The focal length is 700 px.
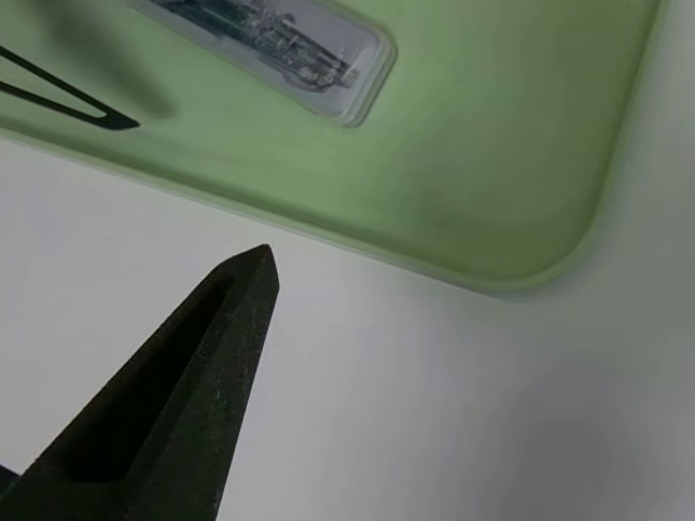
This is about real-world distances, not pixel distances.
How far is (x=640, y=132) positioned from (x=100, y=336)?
233mm

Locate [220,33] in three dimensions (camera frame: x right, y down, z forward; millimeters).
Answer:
(-46, -85, 281)

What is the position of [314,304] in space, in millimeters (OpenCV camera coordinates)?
(-11, 17, 271)

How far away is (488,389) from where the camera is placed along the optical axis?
23.6 centimetres

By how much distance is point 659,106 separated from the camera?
216 millimetres

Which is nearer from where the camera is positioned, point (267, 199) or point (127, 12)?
point (267, 199)

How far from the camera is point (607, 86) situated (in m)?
0.223

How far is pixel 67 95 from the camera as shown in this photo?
0.330 metres

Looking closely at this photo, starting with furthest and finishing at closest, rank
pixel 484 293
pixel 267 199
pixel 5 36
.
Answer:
pixel 5 36 → pixel 267 199 → pixel 484 293

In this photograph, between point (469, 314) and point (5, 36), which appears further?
point (5, 36)

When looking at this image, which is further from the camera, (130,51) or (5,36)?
(5,36)

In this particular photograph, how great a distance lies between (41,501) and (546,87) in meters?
0.203

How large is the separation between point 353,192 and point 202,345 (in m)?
0.169

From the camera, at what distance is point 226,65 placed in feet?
0.962

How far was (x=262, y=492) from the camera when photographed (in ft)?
0.906

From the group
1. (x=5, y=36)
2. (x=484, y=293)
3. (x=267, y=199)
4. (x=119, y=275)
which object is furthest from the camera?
(x=5, y=36)

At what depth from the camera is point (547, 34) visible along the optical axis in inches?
9.19

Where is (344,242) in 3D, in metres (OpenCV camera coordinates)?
(0.000, -0.006, 0.263)

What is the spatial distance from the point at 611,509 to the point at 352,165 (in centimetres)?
15.2

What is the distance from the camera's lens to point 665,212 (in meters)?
0.213

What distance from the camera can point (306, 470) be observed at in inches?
10.54

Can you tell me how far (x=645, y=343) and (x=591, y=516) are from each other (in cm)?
6.0

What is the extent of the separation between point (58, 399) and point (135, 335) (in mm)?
50
